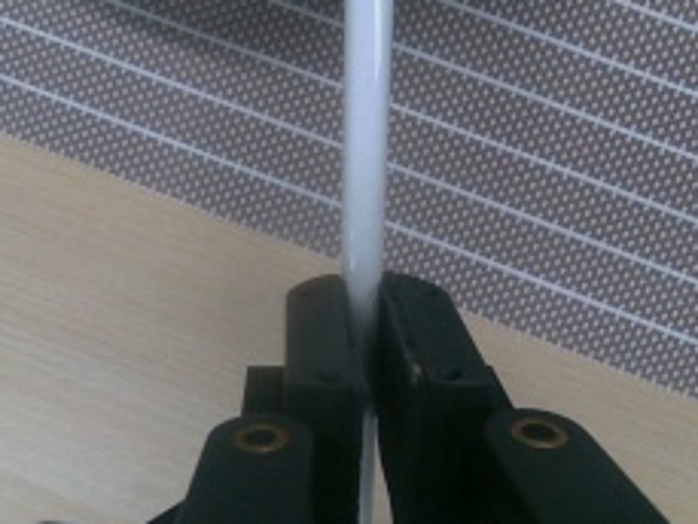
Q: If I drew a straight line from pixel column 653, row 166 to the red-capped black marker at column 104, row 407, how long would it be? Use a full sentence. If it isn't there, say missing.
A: missing
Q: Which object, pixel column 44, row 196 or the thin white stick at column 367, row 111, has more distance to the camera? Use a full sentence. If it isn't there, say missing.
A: Between pixel column 44, row 196 and the thin white stick at column 367, row 111, the one lying at greater depth is pixel column 44, row 196.
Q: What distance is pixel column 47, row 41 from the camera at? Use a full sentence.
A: Pixel column 47, row 41 lies at roughly 15.5 cm from the camera.
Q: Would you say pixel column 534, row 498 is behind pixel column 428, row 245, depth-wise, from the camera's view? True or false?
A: false
